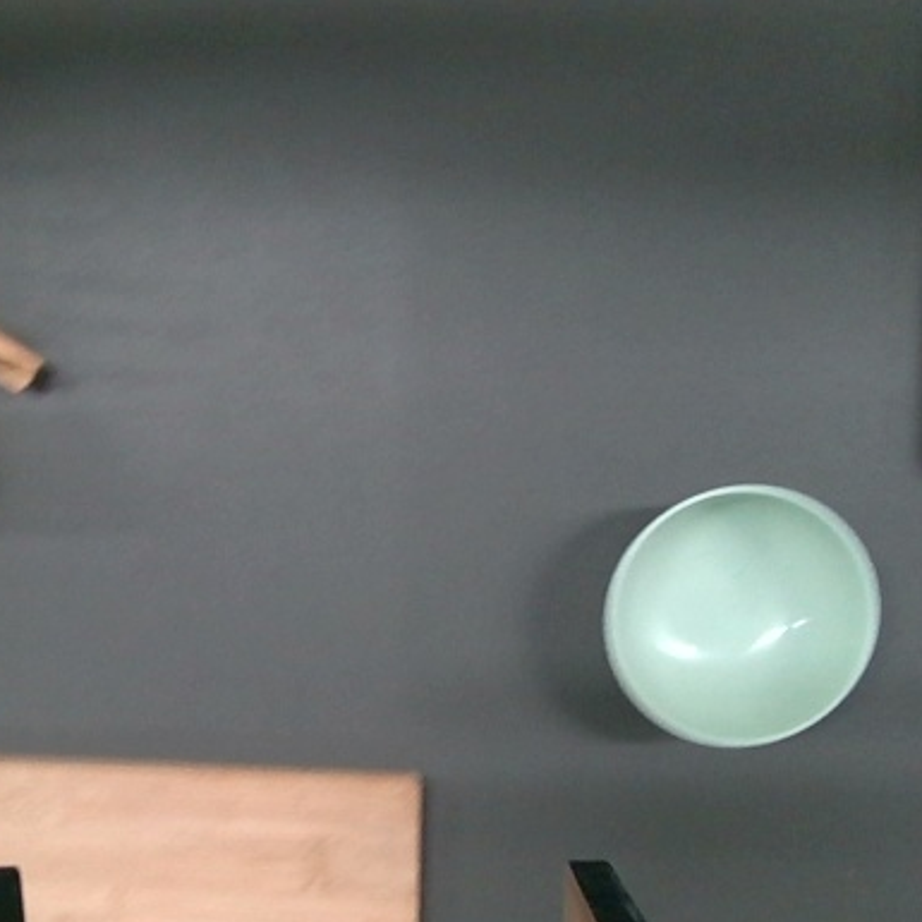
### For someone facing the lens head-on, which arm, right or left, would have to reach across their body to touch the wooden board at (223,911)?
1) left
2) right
1

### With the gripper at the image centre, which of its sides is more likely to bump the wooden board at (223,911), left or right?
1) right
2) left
2

